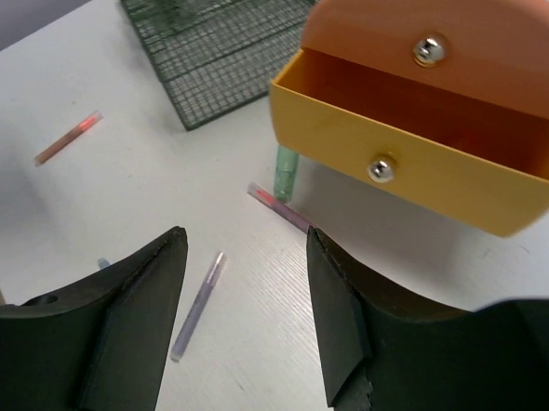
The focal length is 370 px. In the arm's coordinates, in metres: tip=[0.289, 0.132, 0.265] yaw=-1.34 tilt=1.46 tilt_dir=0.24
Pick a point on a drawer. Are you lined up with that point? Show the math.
Drawer: at (477, 162)
Going straight down, the gripper lands at: (285, 349)
Gap right in the image ~ 0.143 m
Gap up in the image ~ 0.085 m
Image right, in the arm's axes = (cos(yaw), sin(yaw)) = (cos(-1.34), sin(-1.34)) = (0.229, -0.973)
Image up, in the arm's axes = (-sin(yaw), cos(yaw)) = (0.973, 0.229)
Move = gap right * image right + gap up * image up = 0.143 * (0.229, -0.973) + 0.085 * (0.973, 0.229) = (0.115, -0.120) m
New position = tip + move = (0.289, 0.132) + (0.115, -0.120) = (0.404, 0.012) m
Distance to move = sqrt(0.115**2 + (-0.120)**2) = 0.166 m
Lined up (within 0.02 m)? 0.166 >= 0.02, so no
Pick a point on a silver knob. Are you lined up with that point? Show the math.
Silver knob: at (380, 171)
Going straight down, the gripper lands at: (285, 349)
Gap right in the image ~ 0.087 m
Gap up in the image ~ 0.106 m
Image right, in the arm's axes = (cos(yaw), sin(yaw)) = (cos(-1.34), sin(-1.34)) = (0.229, -0.973)
Image up, in the arm's axes = (-sin(yaw), cos(yaw)) = (0.973, 0.229)
Move = gap right * image right + gap up * image up = 0.087 * (0.229, -0.973) + 0.106 * (0.973, 0.229) = (0.123, -0.060) m
New position = tip + move = (0.289, 0.132) + (0.123, -0.060) = (0.412, 0.072) m
Distance to move = sqrt(0.123**2 + (-0.060)**2) = 0.137 m
Lined up (within 0.02 m)? 0.137 >= 0.02, so no
